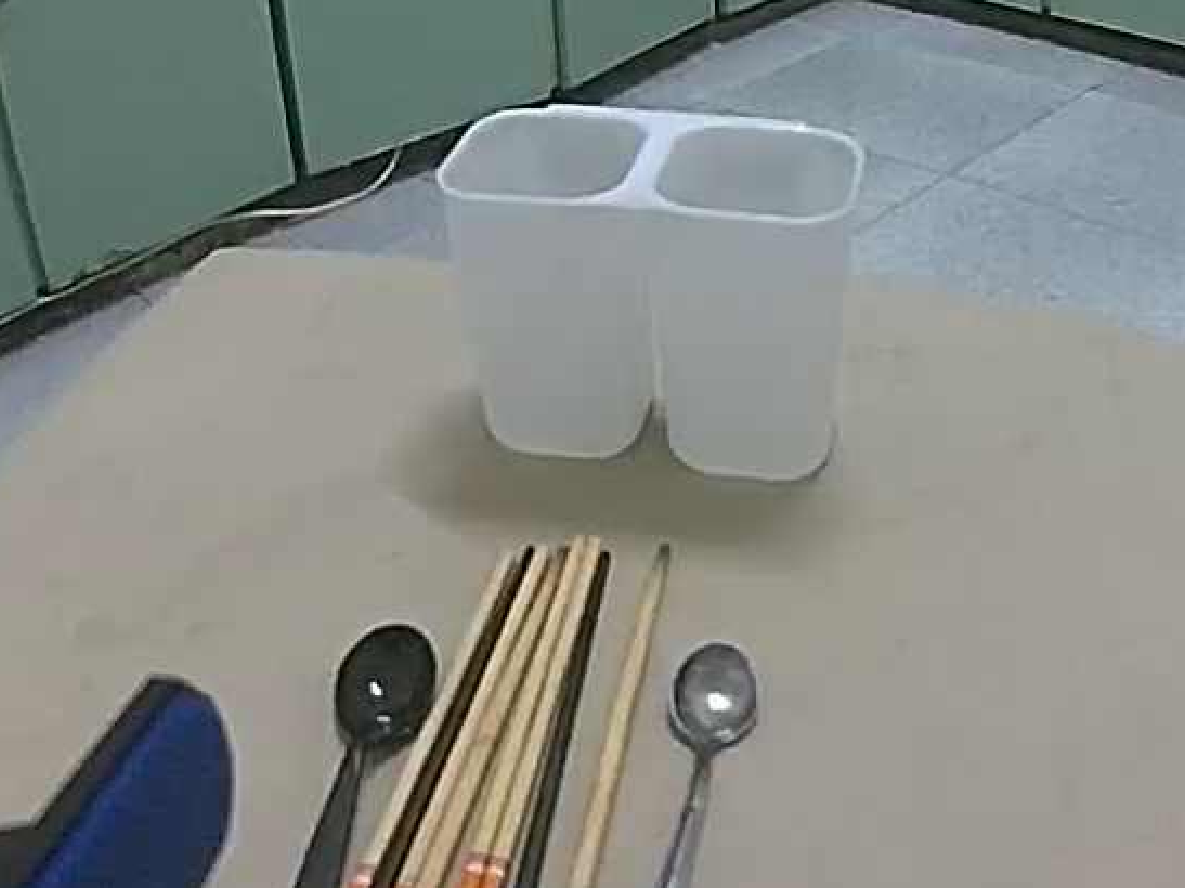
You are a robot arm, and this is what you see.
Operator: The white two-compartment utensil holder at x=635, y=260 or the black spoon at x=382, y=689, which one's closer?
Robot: Should be the black spoon.
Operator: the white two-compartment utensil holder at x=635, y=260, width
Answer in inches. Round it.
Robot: Approximately 6 in.
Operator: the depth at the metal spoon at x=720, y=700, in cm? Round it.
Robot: Roughly 41 cm.
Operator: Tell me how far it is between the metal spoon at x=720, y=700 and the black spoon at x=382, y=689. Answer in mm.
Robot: Straight line: 110 mm.
